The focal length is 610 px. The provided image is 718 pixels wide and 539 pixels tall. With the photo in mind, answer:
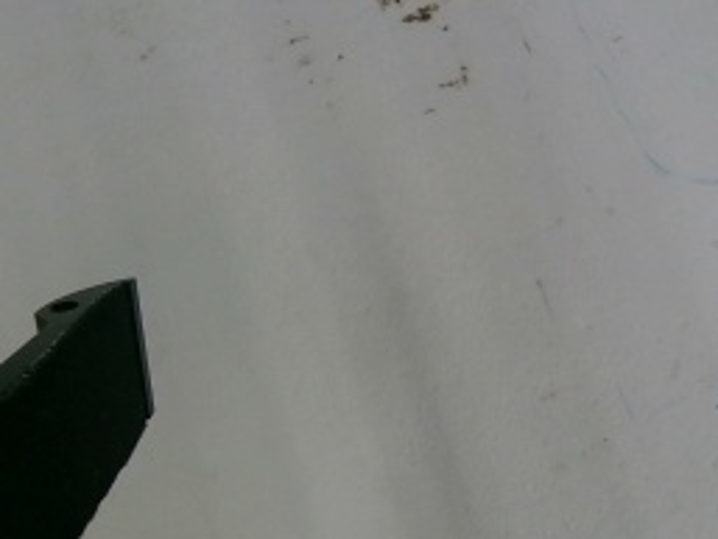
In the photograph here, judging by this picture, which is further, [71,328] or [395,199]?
[395,199]

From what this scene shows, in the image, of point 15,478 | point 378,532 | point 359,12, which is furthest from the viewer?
point 359,12

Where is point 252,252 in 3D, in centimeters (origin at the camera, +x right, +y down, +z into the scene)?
(-4.3, -0.7, 24.9)

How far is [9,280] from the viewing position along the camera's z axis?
0.248 meters

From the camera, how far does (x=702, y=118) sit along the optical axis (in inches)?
10.00

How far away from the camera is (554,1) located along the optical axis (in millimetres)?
261

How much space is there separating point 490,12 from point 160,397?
0.212 metres

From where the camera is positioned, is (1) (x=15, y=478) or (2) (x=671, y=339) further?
(2) (x=671, y=339)

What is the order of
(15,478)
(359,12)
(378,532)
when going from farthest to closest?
(359,12) → (378,532) → (15,478)

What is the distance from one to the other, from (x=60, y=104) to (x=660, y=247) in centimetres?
25.8

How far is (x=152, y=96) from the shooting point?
0.257m

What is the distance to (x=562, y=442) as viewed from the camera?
23.9 cm

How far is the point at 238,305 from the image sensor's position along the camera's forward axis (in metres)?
0.246

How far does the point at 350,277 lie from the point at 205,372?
6.9 cm

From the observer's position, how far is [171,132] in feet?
0.837

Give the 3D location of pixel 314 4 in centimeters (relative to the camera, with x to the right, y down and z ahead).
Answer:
(-1.9, -11.5, 26.2)

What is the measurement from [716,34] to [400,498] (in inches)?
9.34

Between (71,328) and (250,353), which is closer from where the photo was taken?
(71,328)

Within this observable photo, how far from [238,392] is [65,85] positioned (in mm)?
150

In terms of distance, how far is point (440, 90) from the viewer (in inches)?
10.09

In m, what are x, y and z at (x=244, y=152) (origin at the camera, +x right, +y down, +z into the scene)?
(-0.048, -0.049, 0.254)

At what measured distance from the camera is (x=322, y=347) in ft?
0.800

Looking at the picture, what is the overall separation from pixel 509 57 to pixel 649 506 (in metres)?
0.192
